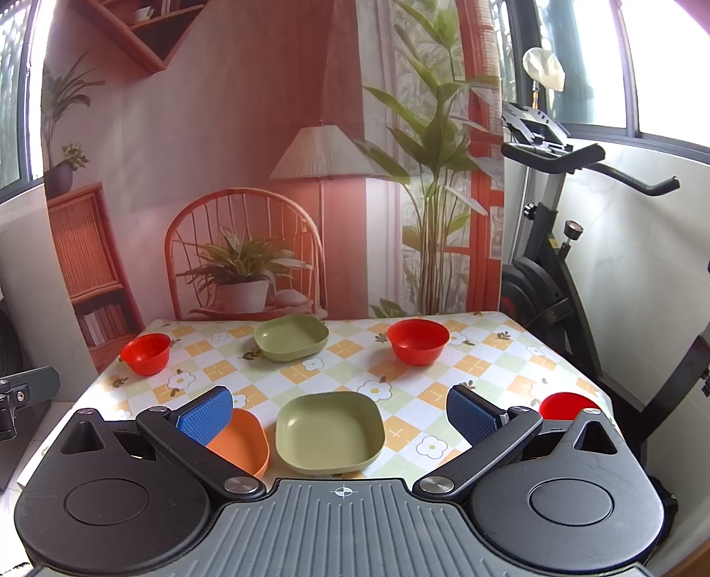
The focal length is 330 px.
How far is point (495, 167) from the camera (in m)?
0.761
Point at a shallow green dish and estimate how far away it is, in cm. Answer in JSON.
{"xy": [284, 339], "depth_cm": 70.4}
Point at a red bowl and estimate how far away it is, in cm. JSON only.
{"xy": [415, 333], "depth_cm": 64.7}
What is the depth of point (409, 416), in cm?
48.0
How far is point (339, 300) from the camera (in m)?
0.899
